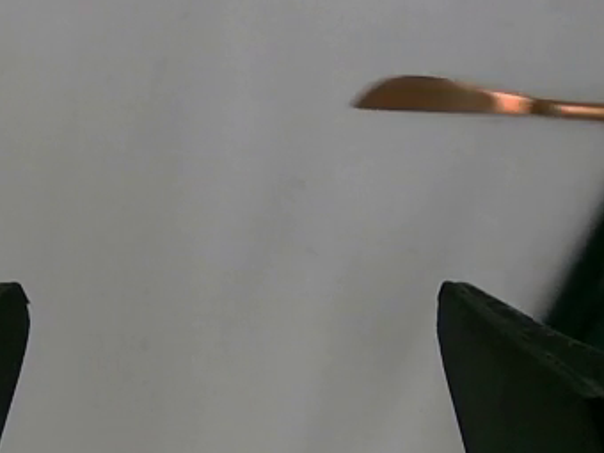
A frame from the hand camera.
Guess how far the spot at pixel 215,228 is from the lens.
Somewhere near 34.6 cm.
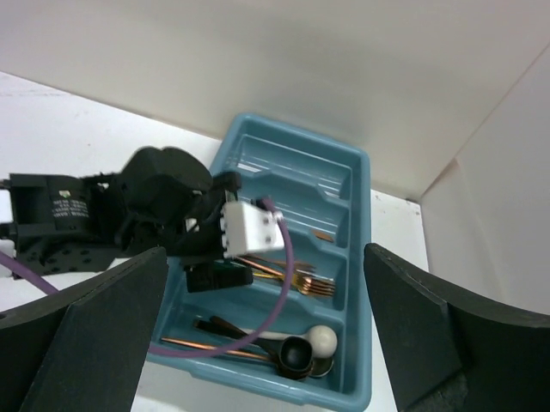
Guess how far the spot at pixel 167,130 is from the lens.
Somewhere near 75.5 cm.
